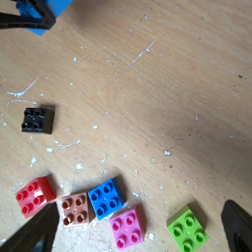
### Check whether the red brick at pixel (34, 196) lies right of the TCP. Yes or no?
No

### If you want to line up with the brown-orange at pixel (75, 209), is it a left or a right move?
Left

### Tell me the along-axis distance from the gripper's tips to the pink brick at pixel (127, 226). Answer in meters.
Around 0.054 m

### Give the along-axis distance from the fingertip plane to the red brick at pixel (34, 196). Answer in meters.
Around 0.079 m

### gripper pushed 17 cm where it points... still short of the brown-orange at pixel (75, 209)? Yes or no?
No

